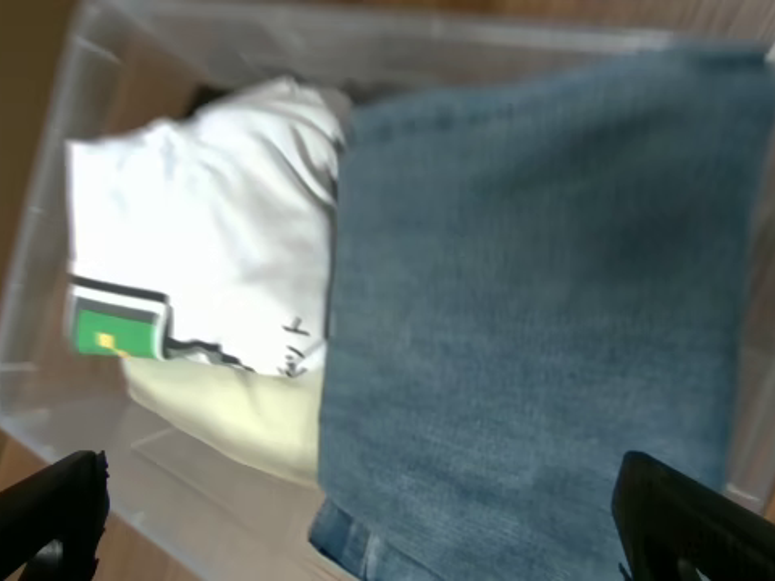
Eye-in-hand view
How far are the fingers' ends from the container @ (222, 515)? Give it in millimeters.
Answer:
224 millimetres
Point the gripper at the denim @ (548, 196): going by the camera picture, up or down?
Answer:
up
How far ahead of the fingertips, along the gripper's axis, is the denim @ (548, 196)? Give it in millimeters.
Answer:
128 millimetres
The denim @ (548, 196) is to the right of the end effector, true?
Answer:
yep
